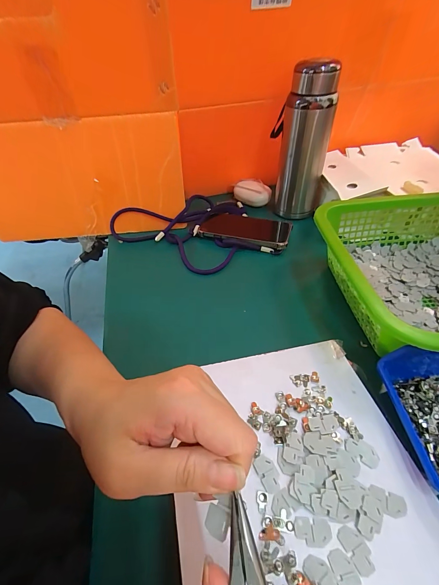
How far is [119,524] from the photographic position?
21.0 cm

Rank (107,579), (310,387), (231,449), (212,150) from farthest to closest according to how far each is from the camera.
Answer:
(212,150) > (310,387) > (107,579) > (231,449)

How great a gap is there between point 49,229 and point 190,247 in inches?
11.02

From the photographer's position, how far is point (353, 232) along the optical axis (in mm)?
443

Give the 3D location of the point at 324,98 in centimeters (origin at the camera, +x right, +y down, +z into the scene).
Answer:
(15.6, -28.9, 42.3)

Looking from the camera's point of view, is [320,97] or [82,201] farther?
[82,201]

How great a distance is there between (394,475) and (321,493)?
6.8 cm

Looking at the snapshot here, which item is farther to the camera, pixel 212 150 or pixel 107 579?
pixel 212 150

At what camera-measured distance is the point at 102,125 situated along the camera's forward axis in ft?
1.496

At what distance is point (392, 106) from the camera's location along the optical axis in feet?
1.901

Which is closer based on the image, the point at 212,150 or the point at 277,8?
the point at 277,8

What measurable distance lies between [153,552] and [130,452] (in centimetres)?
13.6

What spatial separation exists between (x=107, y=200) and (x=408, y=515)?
583 millimetres

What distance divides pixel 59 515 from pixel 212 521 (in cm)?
11.6

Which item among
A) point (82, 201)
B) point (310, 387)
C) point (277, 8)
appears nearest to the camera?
point (310, 387)

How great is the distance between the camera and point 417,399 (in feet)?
0.925

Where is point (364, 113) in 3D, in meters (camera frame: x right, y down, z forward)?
(0.296, -0.367, 0.583)

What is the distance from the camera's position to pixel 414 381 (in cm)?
29.5

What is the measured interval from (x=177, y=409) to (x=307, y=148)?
485mm

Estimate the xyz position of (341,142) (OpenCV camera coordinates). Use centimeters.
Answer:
(27.1, -33.6, 63.2)

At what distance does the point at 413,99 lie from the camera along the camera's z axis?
22.68 inches

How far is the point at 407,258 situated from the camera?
441mm

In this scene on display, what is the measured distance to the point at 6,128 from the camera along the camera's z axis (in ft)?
1.466
